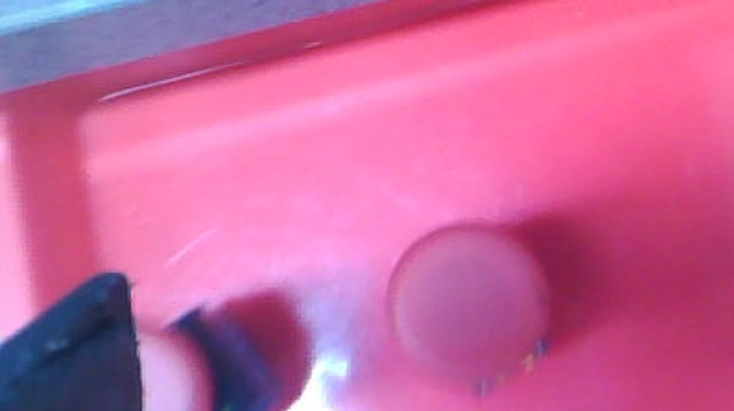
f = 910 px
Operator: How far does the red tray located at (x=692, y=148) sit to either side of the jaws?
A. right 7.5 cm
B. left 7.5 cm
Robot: A.
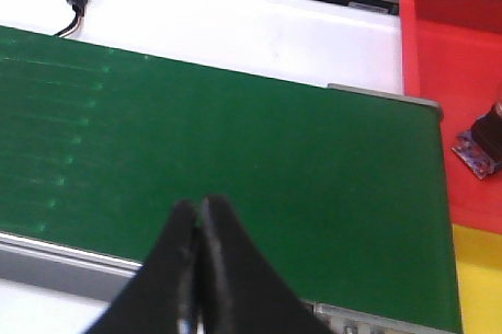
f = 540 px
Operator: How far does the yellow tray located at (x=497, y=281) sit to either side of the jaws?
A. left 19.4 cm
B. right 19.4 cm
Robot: B.
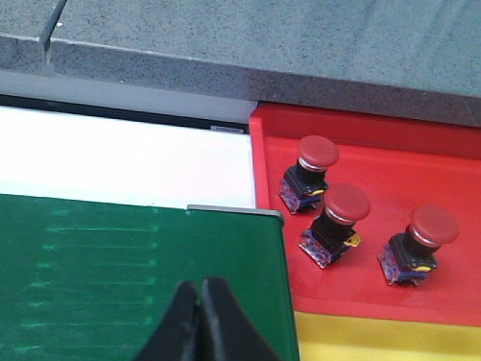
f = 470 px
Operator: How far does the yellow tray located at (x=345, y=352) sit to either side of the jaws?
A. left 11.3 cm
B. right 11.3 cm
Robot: B.
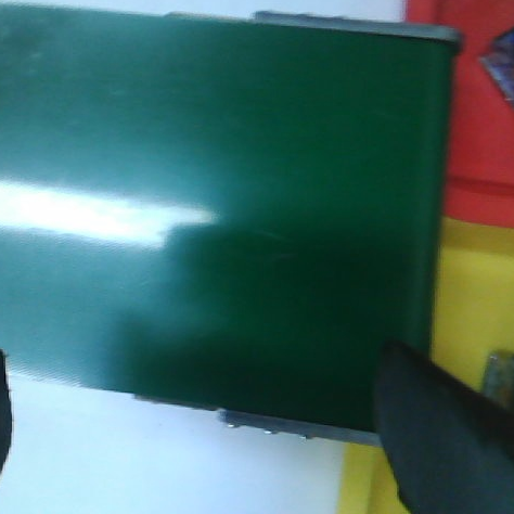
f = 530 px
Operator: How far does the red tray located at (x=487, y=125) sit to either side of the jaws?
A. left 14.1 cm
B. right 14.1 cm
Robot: B.
